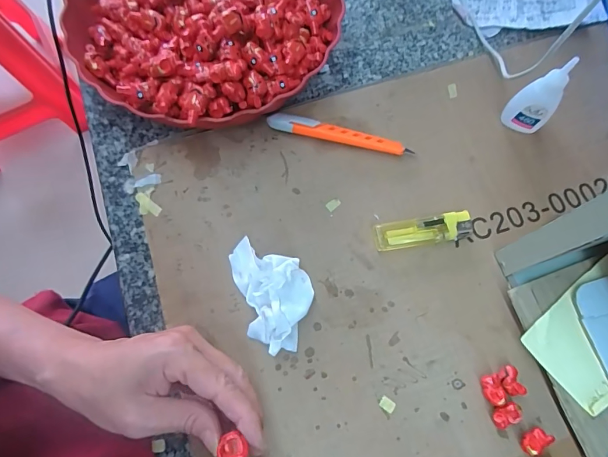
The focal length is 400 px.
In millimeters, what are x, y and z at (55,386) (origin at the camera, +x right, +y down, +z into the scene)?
(-153, 97, 244)

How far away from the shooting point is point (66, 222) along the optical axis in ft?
3.78

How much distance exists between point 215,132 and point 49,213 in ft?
3.36

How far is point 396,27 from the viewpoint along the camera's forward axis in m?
0.41

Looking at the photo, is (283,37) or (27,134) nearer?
(283,37)

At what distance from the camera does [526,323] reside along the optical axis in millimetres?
296

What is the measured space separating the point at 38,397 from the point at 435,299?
357mm

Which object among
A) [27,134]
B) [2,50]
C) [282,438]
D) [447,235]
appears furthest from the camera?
[27,134]

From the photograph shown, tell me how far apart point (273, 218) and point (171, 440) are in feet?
0.60

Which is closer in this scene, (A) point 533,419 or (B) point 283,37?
(A) point 533,419

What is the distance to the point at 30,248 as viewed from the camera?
115.0 centimetres

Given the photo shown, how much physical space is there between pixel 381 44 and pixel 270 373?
33.0 cm

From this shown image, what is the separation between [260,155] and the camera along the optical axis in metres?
0.35

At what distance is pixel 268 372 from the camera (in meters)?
0.30

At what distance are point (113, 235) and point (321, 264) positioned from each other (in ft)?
0.59

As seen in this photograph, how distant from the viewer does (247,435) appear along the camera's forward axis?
0.736ft

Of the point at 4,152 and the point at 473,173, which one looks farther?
the point at 4,152

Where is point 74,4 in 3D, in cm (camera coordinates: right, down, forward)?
(-20.2, -19.7, 35.1)

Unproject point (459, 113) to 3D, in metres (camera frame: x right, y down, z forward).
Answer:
(0.145, -0.107, 0.371)

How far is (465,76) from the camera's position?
0.38 meters

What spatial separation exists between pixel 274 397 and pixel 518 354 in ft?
0.62

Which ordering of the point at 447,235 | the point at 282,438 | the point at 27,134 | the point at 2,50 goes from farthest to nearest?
the point at 27,134 > the point at 2,50 > the point at 447,235 > the point at 282,438

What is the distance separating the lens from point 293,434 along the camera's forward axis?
0.942ft
